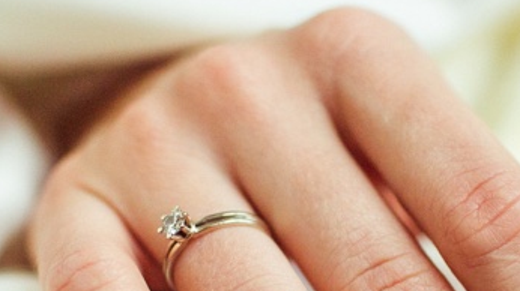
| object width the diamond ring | 1.7 centimeters |
